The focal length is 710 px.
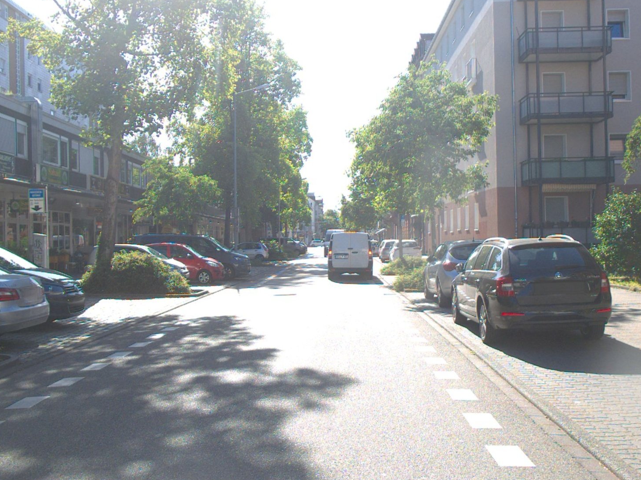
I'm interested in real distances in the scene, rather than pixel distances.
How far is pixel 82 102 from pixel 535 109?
20.2 metres

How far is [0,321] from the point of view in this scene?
1048cm

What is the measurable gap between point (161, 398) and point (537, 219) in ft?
94.6

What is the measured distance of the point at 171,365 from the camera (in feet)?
30.4

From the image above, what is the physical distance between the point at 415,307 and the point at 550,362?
7.86m

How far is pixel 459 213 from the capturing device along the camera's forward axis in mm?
44668

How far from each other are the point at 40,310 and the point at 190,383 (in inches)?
182

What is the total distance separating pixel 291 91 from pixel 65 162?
23.0 metres

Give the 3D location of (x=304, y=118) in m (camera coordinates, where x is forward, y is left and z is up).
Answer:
(56.97, 1.31, 9.33)

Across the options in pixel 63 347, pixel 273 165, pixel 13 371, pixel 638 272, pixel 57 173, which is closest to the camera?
pixel 13 371

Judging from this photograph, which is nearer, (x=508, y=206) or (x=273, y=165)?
(x=508, y=206)

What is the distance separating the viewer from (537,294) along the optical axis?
9478 millimetres

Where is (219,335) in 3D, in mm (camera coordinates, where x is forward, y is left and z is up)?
(11994, 1700, -1540)

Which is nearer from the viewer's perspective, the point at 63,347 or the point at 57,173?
the point at 63,347

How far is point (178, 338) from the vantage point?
11893 mm

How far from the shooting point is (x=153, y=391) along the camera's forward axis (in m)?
7.56

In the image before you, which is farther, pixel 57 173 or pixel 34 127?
pixel 34 127

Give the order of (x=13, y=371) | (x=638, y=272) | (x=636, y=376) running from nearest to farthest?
(x=636, y=376) < (x=13, y=371) < (x=638, y=272)

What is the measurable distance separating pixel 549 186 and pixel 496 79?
549 cm

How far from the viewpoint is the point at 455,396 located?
699cm

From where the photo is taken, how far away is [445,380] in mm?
7746

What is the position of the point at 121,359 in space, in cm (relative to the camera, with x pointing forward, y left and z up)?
(1000, 279, -159)

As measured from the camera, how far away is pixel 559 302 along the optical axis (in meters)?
9.39
